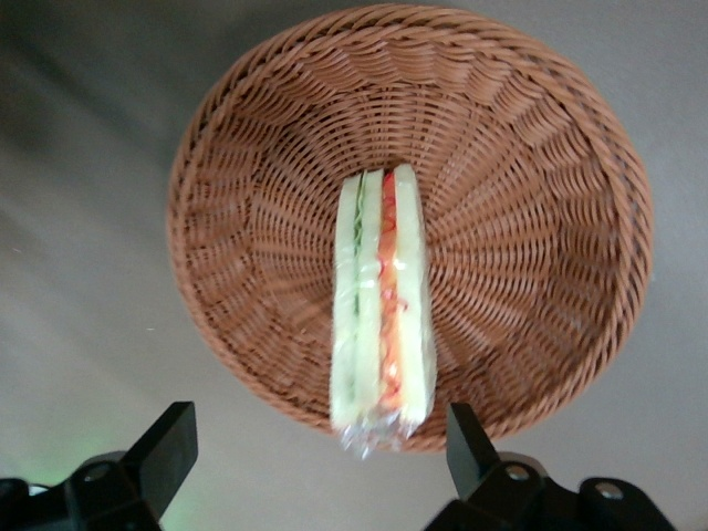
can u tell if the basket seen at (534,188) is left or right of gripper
For the basket seen at (534,188), it's right.
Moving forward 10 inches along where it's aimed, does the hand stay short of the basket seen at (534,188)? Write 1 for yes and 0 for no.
0
